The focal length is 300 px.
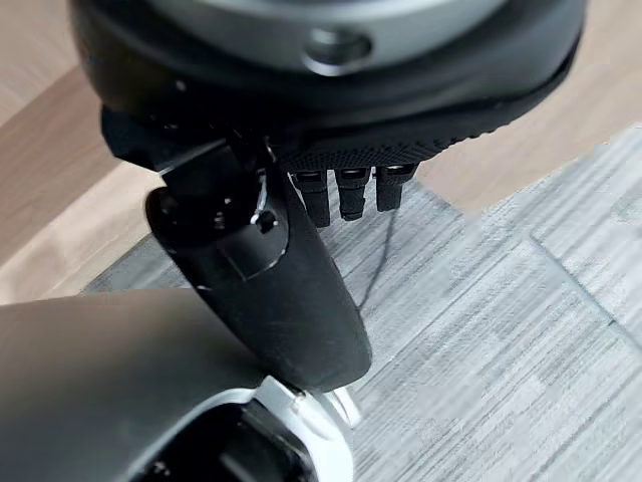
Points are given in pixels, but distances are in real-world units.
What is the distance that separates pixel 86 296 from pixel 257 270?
0.110m

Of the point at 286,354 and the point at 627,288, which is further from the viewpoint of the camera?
the point at 627,288

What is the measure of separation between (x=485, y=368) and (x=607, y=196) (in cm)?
41.9

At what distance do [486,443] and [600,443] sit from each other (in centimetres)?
21.0

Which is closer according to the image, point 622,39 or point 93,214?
point 622,39

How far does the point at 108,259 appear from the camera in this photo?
0.605 metres

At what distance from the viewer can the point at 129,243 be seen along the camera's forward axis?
611 mm

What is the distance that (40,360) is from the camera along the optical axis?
0.089m

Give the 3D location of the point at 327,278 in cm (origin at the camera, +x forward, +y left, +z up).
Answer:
(7.3, -0.2, -0.7)

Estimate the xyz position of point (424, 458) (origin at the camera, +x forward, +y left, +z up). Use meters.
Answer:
(0.560, -0.191, -0.377)

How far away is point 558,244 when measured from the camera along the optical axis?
599mm

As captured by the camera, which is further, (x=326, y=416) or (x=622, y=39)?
(x=622, y=39)

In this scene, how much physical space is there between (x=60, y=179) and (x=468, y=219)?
2.559 ft

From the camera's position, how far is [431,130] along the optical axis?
61 millimetres

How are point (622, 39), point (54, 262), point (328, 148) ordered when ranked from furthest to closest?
point (54, 262) > point (622, 39) > point (328, 148)

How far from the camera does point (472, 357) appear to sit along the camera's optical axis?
57.9cm

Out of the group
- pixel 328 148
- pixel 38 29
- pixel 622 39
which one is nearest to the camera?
pixel 328 148

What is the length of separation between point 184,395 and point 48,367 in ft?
0.171

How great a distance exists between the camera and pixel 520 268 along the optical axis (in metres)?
0.596

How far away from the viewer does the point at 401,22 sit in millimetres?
39

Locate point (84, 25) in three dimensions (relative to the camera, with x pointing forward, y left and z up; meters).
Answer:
(0.041, 0.032, 0.031)

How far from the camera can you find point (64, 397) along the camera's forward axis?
0.229ft

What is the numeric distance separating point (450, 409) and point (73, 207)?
78.8 centimetres
